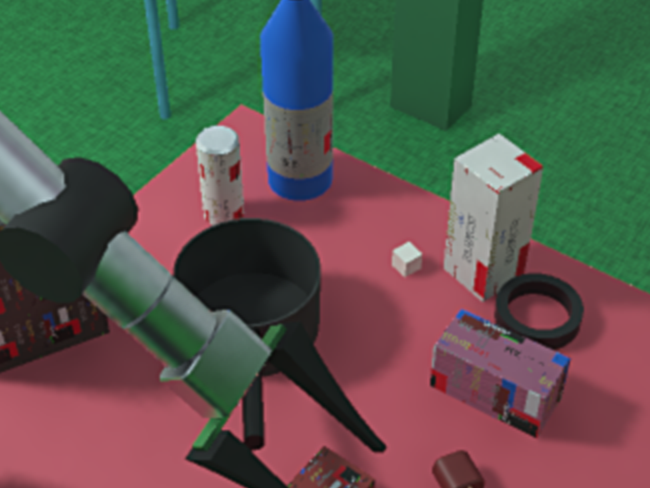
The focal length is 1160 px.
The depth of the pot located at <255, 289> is 1.43 m.
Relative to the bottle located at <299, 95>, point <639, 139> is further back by 1.41 m.
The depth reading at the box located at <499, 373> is 1.25 m.
